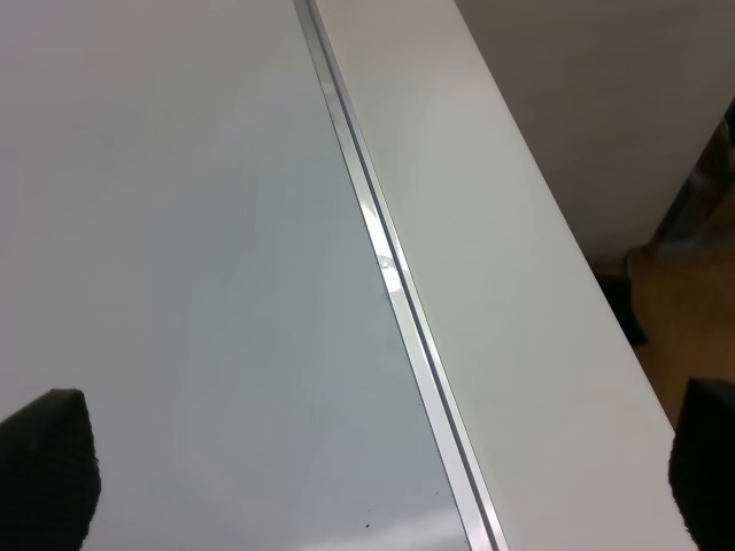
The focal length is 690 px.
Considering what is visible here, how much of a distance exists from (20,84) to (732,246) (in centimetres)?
122.7

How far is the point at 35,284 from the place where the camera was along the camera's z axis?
422mm

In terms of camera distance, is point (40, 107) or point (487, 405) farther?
point (40, 107)

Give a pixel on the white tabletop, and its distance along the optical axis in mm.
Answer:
(507, 231), 463 mm

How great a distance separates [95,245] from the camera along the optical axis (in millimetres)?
443

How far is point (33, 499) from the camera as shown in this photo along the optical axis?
0.099m

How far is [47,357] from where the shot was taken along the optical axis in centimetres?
39.2

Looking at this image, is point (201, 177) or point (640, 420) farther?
point (201, 177)

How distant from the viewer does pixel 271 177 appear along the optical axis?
1.595ft

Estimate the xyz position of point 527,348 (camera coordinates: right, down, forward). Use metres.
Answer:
(0.095, 0.040, 0.407)

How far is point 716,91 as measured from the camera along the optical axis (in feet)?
3.018

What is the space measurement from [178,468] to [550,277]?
0.249 metres

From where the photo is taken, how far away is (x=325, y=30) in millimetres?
593

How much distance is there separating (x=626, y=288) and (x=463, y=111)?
847 mm

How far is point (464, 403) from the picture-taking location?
38.4cm

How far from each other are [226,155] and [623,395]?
1.009 ft

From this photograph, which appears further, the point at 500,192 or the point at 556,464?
the point at 500,192

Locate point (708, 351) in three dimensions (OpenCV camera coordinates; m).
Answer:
(0.615, 0.130, 1.255)
